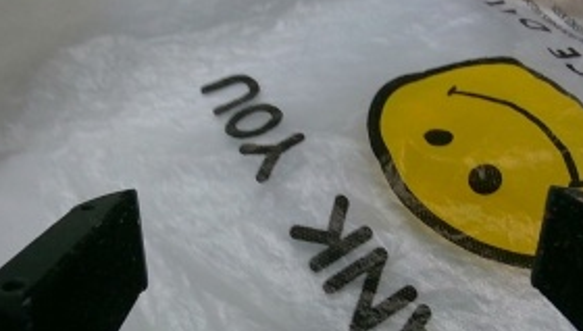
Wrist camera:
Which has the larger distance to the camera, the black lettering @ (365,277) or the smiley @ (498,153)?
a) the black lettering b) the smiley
b
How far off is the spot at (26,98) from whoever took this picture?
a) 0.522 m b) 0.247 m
b
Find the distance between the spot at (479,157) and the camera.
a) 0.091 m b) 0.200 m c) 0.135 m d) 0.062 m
b
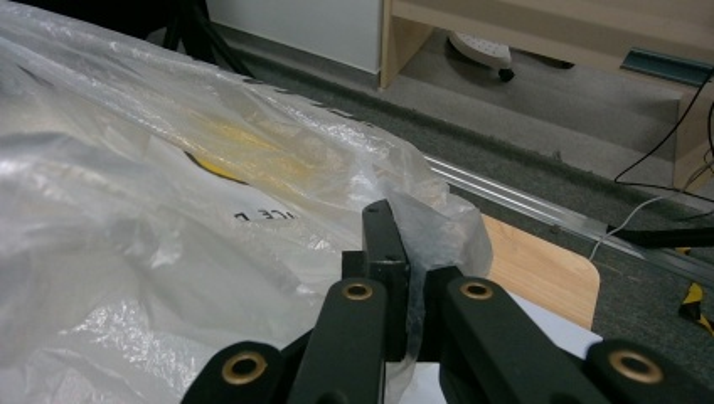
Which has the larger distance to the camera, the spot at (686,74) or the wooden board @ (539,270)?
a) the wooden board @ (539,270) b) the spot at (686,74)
b
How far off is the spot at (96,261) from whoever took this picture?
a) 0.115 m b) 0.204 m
b
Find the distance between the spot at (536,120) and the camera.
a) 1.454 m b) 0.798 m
a
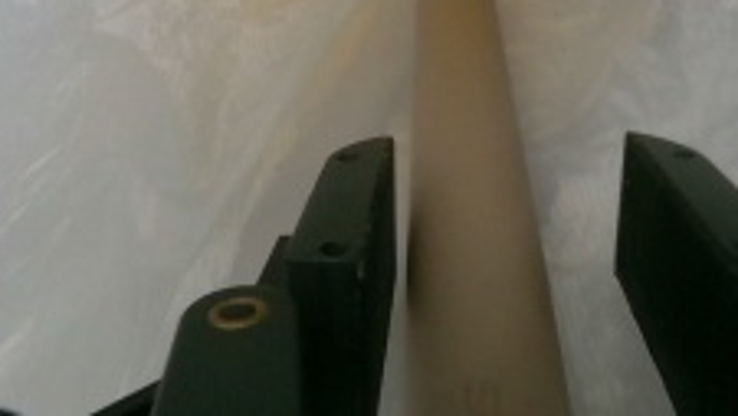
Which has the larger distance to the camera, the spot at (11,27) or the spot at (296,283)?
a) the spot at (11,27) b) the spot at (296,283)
a
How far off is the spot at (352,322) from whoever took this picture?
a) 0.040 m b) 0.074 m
b
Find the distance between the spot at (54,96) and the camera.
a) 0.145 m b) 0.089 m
a
